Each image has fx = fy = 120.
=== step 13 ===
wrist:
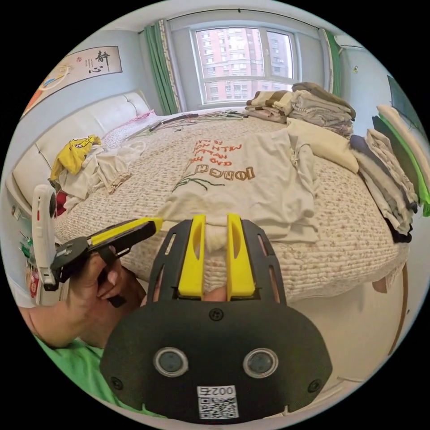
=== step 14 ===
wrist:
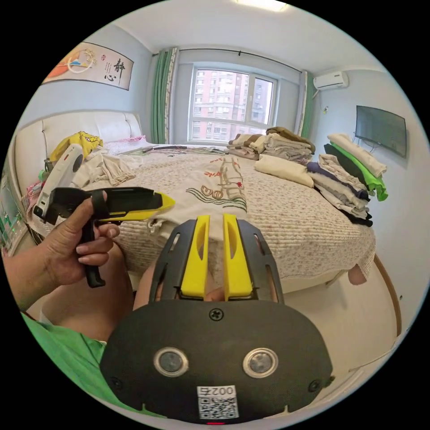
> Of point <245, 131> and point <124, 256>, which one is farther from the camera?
point <245, 131>
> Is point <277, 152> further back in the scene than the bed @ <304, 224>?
yes
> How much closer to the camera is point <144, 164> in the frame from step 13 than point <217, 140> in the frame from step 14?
2.197m
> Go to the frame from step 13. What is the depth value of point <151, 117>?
1.425m
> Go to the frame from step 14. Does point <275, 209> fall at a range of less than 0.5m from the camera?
yes
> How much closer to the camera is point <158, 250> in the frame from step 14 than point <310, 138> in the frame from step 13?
0.068m
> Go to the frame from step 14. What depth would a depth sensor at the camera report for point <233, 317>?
0.043m
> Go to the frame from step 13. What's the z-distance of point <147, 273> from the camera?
0.265m
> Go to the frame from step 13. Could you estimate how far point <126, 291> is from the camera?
0.286m
